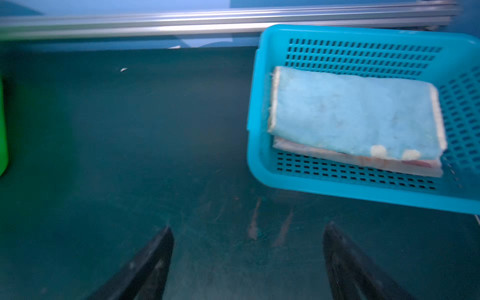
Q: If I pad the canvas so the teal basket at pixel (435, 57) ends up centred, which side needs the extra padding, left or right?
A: right
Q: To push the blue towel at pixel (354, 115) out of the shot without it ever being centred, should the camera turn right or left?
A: left
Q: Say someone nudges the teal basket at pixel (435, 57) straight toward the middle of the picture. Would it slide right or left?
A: left
